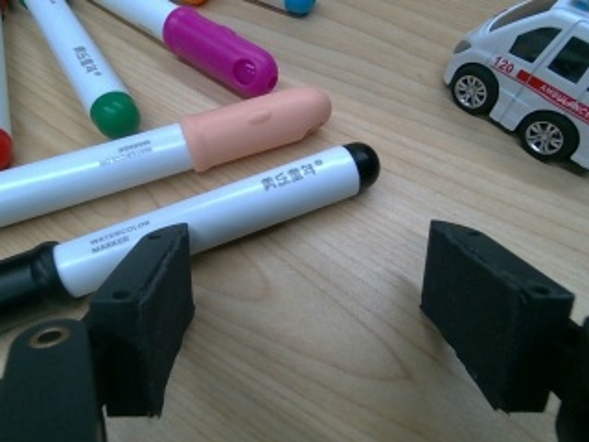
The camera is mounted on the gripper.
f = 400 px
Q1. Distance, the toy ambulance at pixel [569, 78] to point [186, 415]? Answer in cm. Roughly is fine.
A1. 13

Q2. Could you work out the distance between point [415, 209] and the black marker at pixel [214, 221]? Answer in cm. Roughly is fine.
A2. 6

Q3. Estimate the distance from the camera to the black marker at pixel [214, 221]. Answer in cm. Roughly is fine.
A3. 10

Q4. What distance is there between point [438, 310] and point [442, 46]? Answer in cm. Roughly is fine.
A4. 12

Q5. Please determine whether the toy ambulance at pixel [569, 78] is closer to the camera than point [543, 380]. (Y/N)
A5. N

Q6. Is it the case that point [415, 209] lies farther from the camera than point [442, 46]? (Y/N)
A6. N

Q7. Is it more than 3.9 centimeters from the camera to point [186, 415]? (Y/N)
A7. Y

